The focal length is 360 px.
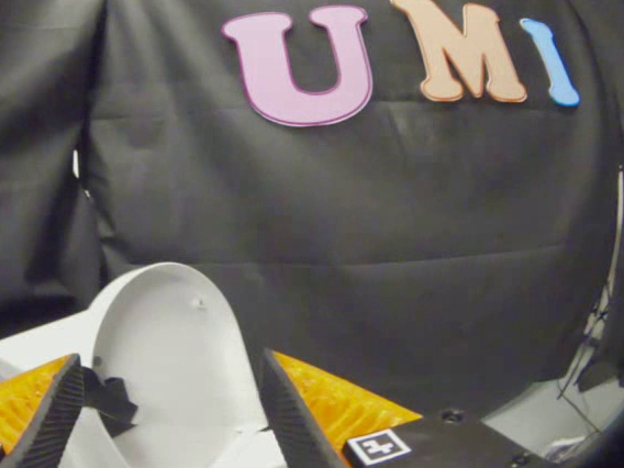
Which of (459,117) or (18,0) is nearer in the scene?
(18,0)

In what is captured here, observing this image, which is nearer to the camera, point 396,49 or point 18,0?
point 18,0

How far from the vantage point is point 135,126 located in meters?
0.661

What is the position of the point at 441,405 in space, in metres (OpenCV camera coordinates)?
(0.394, 0.503, 0.820)

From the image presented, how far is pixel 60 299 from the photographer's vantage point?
1.544ft

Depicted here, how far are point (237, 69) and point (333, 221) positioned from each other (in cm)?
41.6

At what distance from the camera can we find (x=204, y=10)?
2.161ft

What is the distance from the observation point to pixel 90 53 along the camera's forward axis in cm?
57.7

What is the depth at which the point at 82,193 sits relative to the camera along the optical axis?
0.594m

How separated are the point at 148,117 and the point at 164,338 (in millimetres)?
534

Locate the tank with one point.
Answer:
[32,349]

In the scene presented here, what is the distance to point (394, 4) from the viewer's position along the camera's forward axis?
2.190ft

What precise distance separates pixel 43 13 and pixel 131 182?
46.9 cm

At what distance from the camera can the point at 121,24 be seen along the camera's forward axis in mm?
625

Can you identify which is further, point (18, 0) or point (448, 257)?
point (448, 257)

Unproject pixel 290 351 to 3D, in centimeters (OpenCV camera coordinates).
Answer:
(-3.2, 29.3, 76.3)

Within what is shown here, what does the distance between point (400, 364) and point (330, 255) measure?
0.351 m

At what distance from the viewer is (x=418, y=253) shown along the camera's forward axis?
750mm
